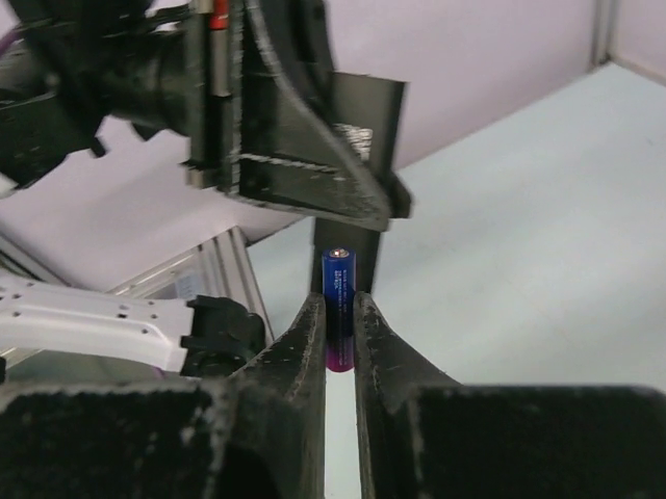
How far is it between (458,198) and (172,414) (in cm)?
67.6

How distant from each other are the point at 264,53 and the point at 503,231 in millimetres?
490

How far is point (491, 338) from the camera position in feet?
1.679

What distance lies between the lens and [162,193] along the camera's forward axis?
71.8 centimetres

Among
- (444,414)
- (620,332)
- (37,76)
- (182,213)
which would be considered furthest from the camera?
(182,213)

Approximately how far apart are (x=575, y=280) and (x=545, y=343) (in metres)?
0.093

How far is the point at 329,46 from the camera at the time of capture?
9.29 inches

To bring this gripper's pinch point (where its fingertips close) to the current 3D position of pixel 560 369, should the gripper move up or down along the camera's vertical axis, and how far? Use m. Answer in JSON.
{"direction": "down", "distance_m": 0.109}

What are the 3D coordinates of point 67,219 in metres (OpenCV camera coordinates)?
(-0.409, -0.045, 0.693)

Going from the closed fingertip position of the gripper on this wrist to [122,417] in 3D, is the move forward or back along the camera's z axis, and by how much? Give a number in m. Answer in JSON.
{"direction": "back", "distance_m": 0.116}

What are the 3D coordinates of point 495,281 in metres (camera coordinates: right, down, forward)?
(0.206, 0.040, 0.559)

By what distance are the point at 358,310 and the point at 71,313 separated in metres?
0.396

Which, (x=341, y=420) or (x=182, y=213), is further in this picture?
(x=182, y=213)

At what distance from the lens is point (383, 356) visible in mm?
91

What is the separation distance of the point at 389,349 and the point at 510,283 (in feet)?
1.649

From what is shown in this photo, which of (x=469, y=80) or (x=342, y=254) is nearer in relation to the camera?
(x=342, y=254)

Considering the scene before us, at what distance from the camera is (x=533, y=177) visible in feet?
2.137

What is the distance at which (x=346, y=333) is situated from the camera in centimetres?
13.9

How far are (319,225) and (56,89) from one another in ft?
0.546

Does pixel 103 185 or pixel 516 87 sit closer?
pixel 103 185

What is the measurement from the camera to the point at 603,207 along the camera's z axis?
578 millimetres

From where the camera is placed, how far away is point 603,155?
0.637 m

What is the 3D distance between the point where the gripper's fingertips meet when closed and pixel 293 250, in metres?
0.569

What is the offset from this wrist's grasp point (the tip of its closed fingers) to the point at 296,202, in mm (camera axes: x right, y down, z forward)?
(-21, -41, 73)

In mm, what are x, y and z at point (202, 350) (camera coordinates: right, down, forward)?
(-131, 102, 453)

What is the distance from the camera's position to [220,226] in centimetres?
79.7

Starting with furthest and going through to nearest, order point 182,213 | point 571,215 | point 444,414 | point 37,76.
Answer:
point 182,213 → point 571,215 → point 37,76 → point 444,414
